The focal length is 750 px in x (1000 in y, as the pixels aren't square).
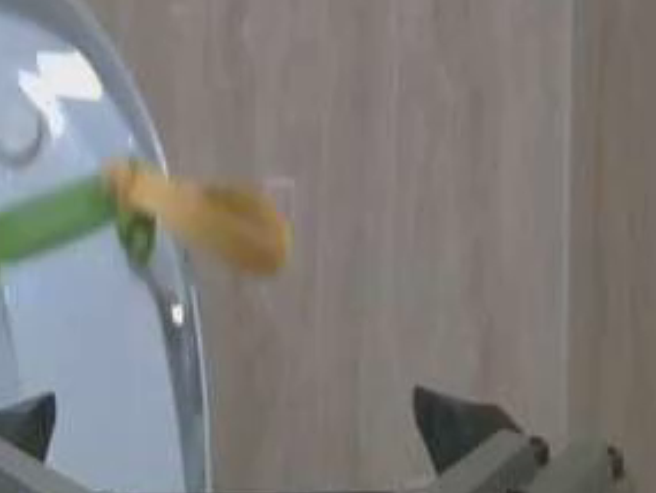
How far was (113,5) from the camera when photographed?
0.639 meters

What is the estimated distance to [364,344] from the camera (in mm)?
647

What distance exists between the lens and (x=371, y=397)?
647 mm

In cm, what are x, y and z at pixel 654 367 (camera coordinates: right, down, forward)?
(24.1, 6.7, 60.9)

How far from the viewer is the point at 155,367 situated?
37.3 centimetres

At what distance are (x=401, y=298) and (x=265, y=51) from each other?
19.7 centimetres

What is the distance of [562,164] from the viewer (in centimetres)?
66.4

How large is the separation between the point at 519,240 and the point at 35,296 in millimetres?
423

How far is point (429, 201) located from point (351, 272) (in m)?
0.081

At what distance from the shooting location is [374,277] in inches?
25.46

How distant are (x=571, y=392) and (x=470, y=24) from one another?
0.808 feet

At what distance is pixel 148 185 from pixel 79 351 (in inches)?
2.84

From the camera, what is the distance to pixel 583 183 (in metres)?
0.662

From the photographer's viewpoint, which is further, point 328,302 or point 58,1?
point 328,302

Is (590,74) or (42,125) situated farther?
(590,74)

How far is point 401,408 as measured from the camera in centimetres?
65.0

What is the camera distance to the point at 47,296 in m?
0.369

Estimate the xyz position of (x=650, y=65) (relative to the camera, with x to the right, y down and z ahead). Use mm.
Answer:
(243, -105, 611)

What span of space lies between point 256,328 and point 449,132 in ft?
0.681

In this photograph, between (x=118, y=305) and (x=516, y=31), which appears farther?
(x=516, y=31)

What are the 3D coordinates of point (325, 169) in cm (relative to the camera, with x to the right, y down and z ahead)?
(-0.5, -5.0, 64.6)
